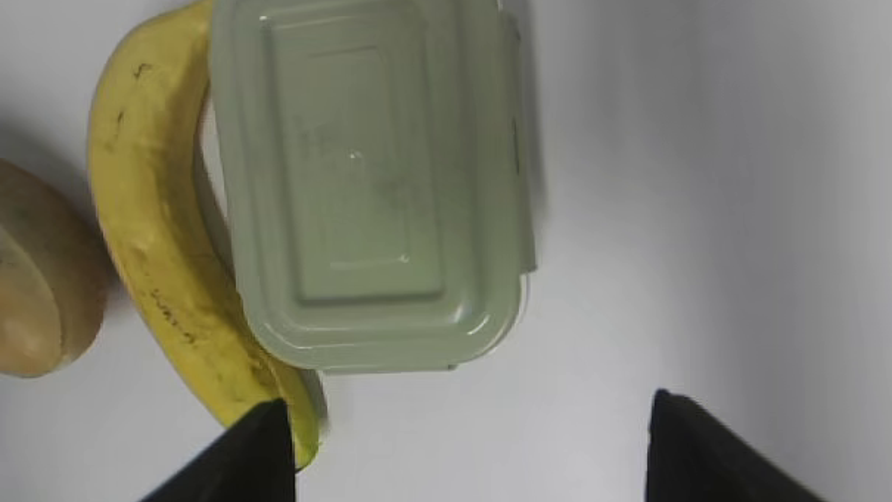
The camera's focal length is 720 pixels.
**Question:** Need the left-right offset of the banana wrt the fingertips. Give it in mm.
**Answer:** 119 millimeters left

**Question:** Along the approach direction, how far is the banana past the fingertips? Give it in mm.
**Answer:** 199 millimeters

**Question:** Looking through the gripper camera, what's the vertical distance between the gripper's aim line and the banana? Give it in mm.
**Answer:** 32 millimeters up

